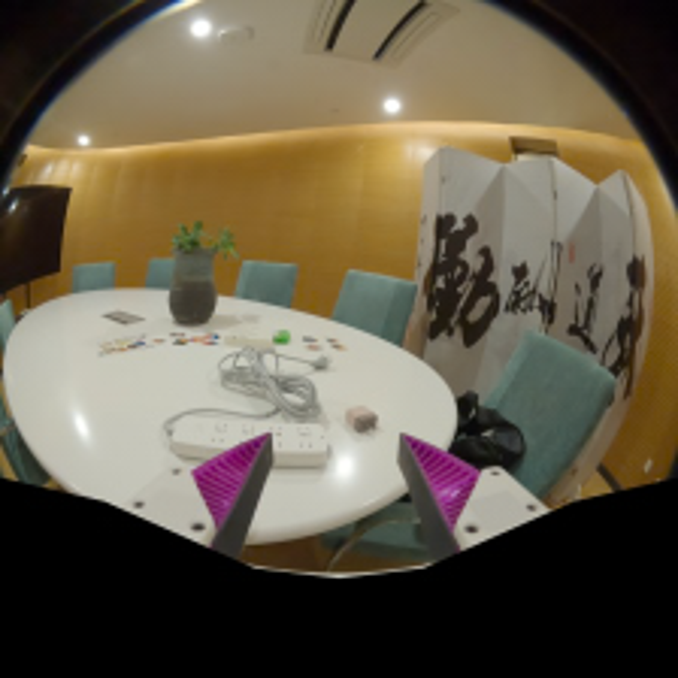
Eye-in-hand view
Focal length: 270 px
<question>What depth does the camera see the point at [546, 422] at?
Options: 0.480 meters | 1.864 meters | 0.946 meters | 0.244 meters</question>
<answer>0.480 meters</answer>
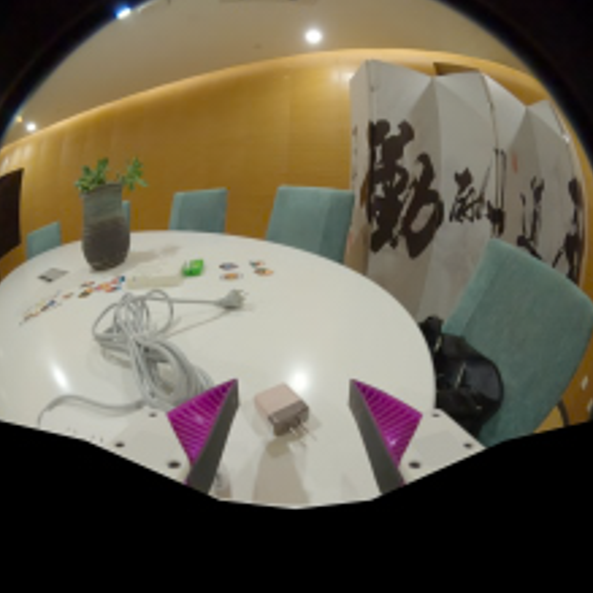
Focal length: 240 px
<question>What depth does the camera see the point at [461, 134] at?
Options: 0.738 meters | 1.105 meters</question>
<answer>0.738 meters</answer>
